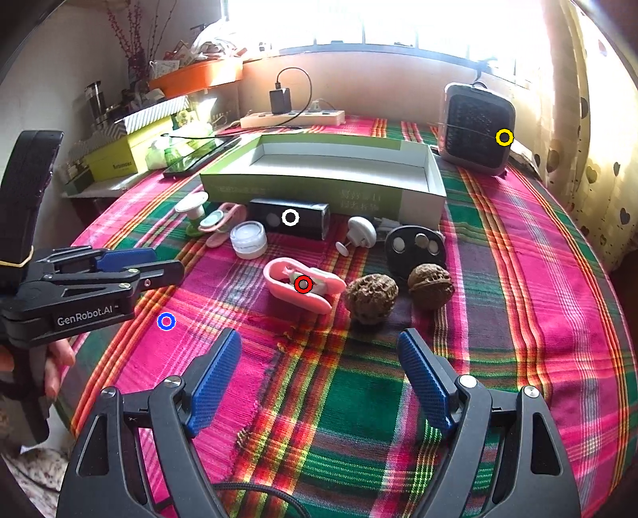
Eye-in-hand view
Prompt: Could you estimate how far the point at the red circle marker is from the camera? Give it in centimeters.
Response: I'd say 14.8 centimeters.

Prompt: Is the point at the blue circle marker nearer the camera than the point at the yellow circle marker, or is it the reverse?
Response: The point at the blue circle marker is the nearer one.

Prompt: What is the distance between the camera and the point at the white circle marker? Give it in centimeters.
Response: About 18.7 centimeters.

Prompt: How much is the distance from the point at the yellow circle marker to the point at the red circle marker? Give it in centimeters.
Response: It comes to 34.2 centimeters.

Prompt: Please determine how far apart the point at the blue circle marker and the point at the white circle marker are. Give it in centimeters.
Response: About 12.1 centimeters, straight-line.

